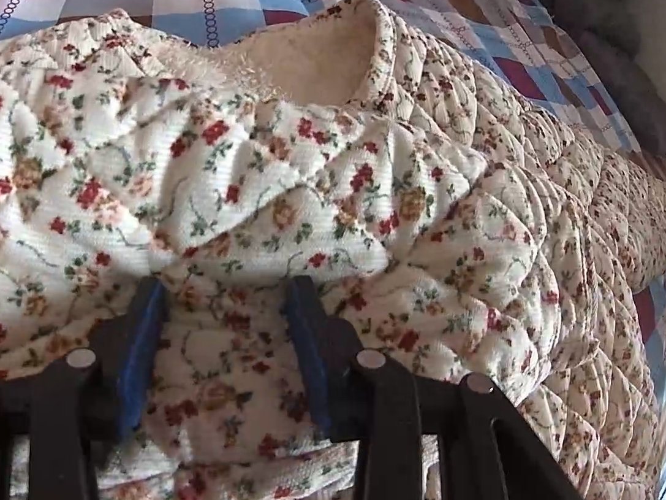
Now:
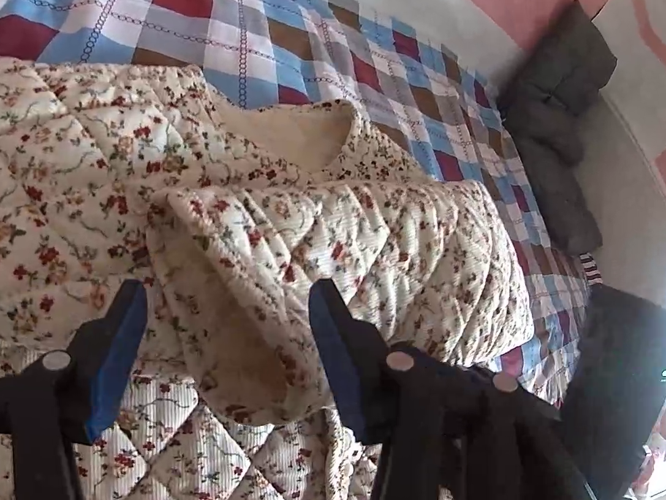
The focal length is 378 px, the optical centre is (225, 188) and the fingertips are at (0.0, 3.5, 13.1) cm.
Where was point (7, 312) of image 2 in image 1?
out of view
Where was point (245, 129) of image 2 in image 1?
[205, 69]
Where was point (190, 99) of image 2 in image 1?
[106, 50]
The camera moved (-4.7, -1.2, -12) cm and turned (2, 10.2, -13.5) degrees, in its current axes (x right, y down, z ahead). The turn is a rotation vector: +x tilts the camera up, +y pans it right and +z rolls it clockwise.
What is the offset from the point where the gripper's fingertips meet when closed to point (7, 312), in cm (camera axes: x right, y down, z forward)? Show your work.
Same point in image 1: out of view, so can't triangulate
Estimated depth ~ 13.7 cm
Right of the camera ~ -9.4 cm
Down from the camera ~ 5.3 cm
From the fingertips = (right, down, depth) - fingertips = (-9.4, 5.3, 13.7) - (0.0, 3.5, 13.1) = (-9.4, 1.8, 0.6) cm
Between the fingers? no
